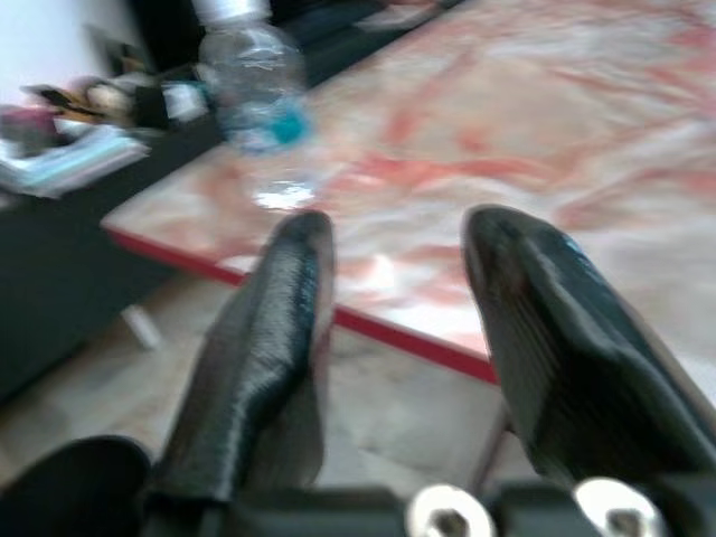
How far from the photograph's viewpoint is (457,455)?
2.925 ft

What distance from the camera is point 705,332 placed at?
181mm

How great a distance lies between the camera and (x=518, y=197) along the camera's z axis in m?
0.280

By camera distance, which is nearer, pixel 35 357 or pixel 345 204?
pixel 345 204

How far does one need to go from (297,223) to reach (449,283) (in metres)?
0.158

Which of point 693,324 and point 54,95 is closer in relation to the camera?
point 693,324

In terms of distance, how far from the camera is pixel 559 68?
0.446m

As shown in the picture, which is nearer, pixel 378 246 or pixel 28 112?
pixel 378 246

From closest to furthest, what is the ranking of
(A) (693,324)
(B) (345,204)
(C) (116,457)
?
1. (A) (693,324)
2. (B) (345,204)
3. (C) (116,457)

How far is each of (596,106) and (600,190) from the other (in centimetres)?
13.3

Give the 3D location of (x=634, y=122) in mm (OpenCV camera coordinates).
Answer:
(203, -101, 331)

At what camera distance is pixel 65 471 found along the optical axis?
79.4 centimetres

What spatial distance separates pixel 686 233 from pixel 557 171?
88 mm

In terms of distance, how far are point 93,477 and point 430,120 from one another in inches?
33.32

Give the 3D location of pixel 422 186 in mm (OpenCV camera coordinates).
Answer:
(45, -51, 312)

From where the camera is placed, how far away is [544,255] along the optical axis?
69 millimetres

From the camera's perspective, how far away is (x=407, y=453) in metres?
0.917

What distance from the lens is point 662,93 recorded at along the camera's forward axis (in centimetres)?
36.2

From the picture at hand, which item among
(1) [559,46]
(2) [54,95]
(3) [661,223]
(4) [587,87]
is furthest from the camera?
(2) [54,95]

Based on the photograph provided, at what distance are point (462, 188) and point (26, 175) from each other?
2.915ft

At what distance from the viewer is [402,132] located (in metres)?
0.393

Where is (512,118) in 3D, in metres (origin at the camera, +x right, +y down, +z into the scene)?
(0.129, -0.118, 0.376)
